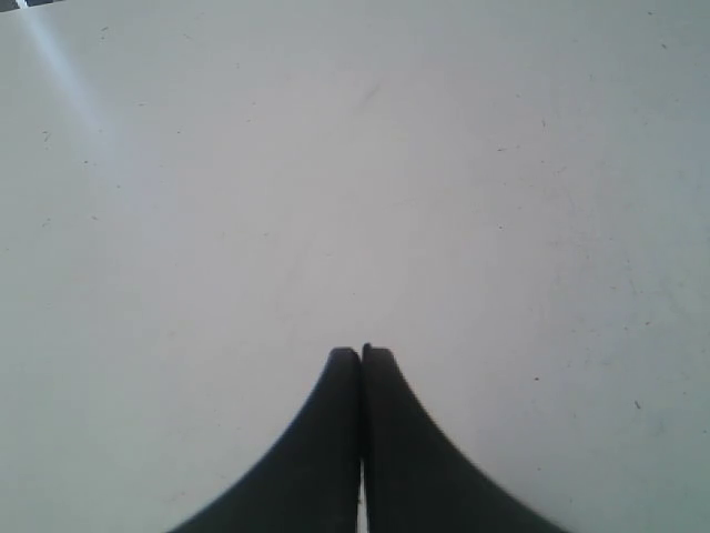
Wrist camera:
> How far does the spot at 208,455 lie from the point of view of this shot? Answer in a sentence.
Seen from the camera, the spot at 208,455 lies at a depth of 9.4 in.
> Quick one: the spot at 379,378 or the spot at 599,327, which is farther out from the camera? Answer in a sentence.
Comparing the spot at 599,327 with the spot at 379,378, the object at greater depth is the spot at 599,327.
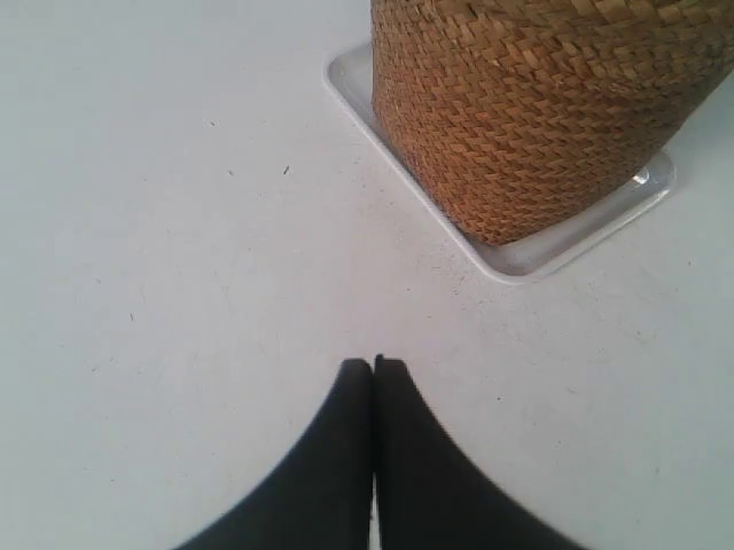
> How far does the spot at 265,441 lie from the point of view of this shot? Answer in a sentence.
Seen from the camera, the spot at 265,441 lies at a depth of 13.6 in.
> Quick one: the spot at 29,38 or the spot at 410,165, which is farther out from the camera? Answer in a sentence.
Comparing the spot at 410,165 with the spot at 29,38, the object at greater depth is the spot at 29,38.
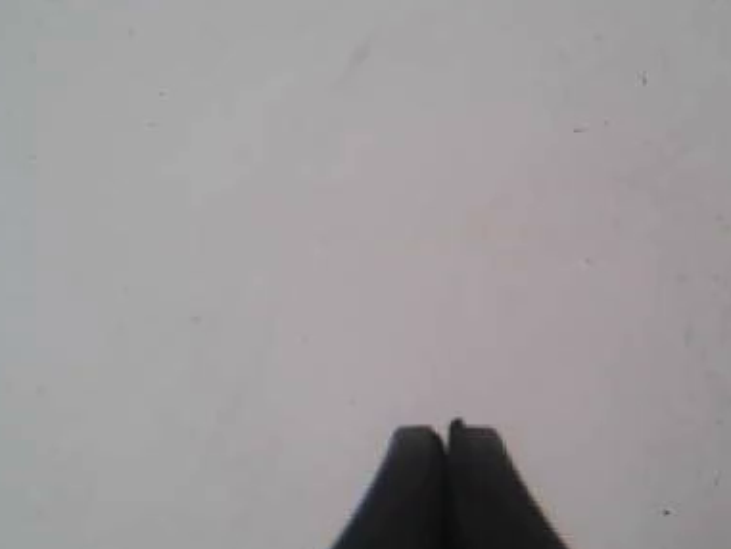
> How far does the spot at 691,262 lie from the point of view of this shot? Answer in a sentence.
Seen from the camera, the spot at 691,262 lies at a depth of 11.9 in.
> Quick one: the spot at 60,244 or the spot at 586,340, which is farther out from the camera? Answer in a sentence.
Comparing the spot at 586,340 with the spot at 60,244, the object at greater depth is the spot at 60,244.
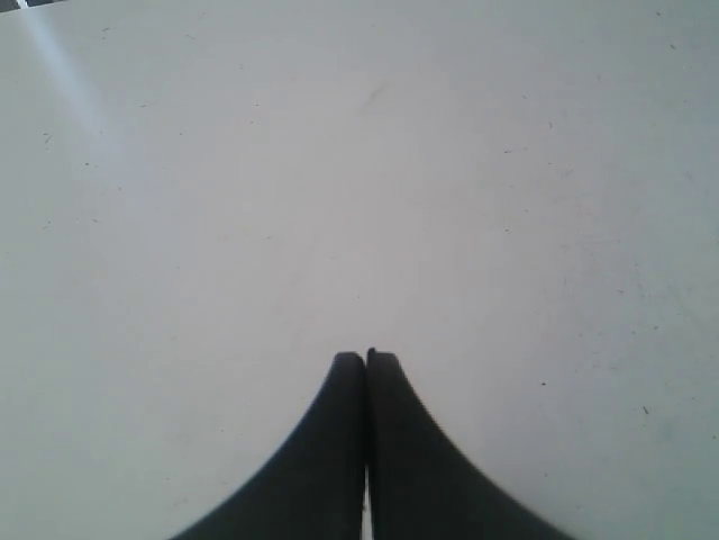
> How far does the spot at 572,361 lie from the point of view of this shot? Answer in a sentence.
Seen from the camera, the spot at 572,361 lies at a depth of 9.8 in.
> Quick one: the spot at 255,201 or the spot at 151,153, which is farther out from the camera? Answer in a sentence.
Comparing the spot at 151,153 with the spot at 255,201, the object at greater depth is the spot at 151,153.
